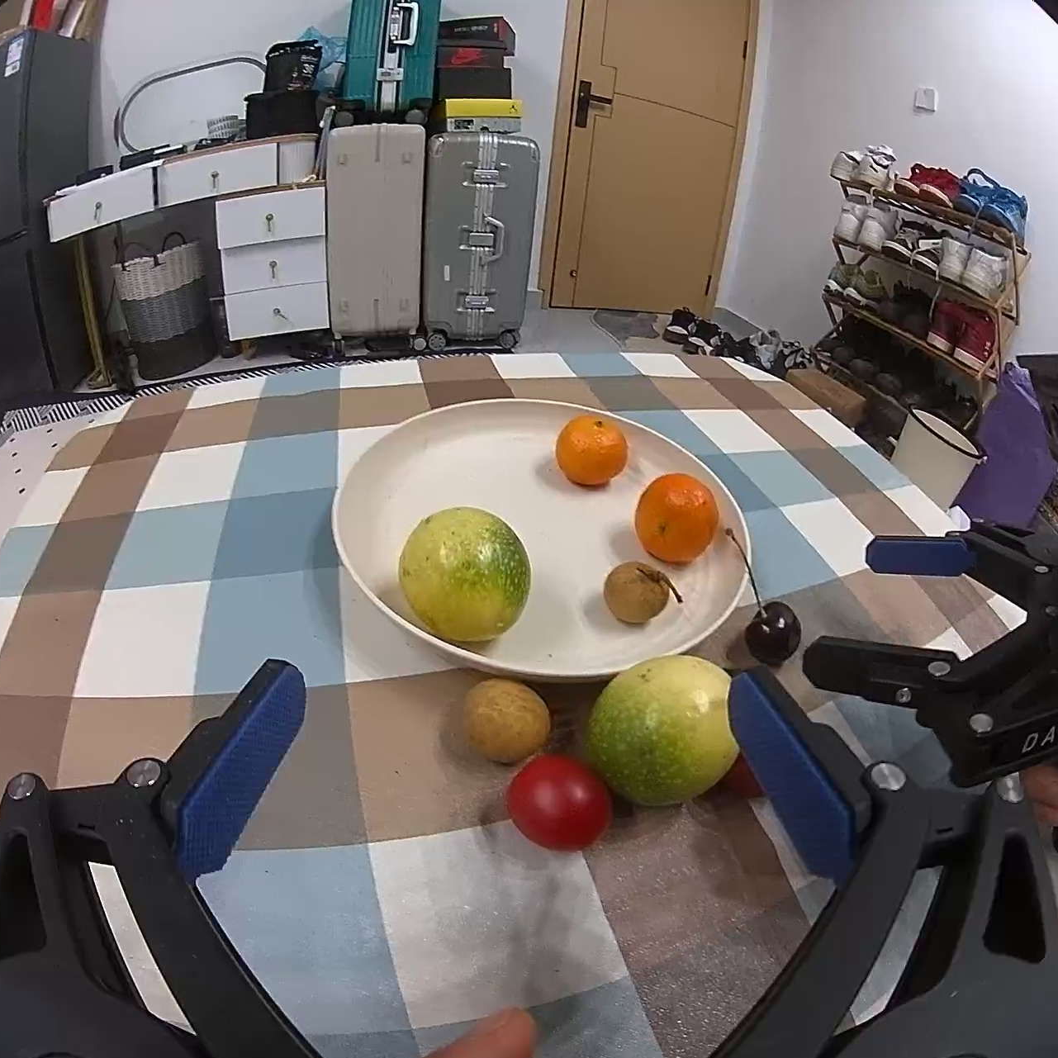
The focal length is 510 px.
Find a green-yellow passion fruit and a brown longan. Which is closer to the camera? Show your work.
Green-yellow passion fruit: pixel (660, 729), depth ~ 15.1 cm
Brown longan: pixel (507, 719), depth ~ 17.2 cm
Comparison: 15.1 < 17.2
Closer: green-yellow passion fruit
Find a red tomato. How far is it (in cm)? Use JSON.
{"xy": [559, 804], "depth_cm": 14.8}
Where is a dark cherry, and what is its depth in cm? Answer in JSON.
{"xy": [771, 633], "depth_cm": 22.1}
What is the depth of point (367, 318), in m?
1.802
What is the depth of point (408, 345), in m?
1.856
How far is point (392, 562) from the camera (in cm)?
25.5
